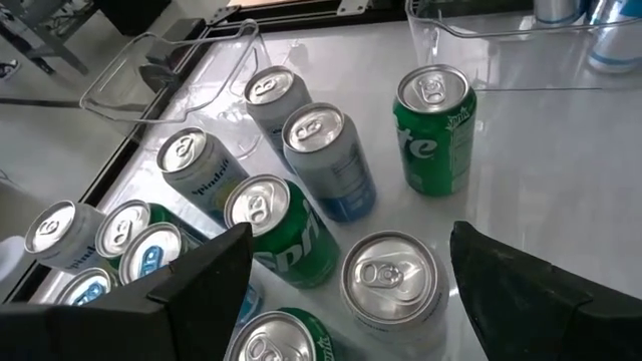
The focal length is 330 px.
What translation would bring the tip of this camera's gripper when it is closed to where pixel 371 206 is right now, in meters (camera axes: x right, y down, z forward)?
(0.041, 0.005, 0.234)

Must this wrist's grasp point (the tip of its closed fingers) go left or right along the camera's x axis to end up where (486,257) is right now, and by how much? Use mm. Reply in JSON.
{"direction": "right", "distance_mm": 32}

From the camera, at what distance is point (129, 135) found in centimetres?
53.5

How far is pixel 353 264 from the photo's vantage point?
0.653ft

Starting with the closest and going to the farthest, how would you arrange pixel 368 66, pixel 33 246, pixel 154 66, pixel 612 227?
pixel 612 227
pixel 33 246
pixel 368 66
pixel 154 66

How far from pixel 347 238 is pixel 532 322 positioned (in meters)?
0.279

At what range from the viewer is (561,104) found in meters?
0.354

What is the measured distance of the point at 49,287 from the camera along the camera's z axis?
0.440 meters

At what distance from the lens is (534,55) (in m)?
0.401

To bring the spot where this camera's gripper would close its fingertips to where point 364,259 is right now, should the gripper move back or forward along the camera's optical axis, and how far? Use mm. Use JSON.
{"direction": "forward", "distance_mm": 89}

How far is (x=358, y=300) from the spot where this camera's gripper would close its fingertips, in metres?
0.092

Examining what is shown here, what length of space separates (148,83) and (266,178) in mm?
443

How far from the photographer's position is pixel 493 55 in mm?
423

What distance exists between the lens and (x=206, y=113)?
54.4 cm

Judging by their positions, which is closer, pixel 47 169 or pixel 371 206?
pixel 371 206

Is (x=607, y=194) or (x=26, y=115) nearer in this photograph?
(x=607, y=194)

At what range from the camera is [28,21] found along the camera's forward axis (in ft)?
8.739

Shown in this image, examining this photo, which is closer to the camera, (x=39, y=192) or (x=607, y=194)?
(x=607, y=194)

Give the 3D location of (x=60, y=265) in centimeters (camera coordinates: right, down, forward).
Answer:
(-24.9, 7.8, 30.5)

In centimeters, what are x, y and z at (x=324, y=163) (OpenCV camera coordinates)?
(0.1, -1.6, 26.3)

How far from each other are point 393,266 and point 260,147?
316 mm

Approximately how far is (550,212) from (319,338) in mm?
248

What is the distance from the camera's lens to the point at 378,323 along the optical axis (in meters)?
0.178

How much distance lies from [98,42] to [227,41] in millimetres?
3637

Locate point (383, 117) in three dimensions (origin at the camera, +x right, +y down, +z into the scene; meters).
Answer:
(0.078, -0.085, 0.422)

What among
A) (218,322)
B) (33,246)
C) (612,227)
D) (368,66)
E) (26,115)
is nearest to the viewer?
(218,322)

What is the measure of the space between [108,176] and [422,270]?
0.527m
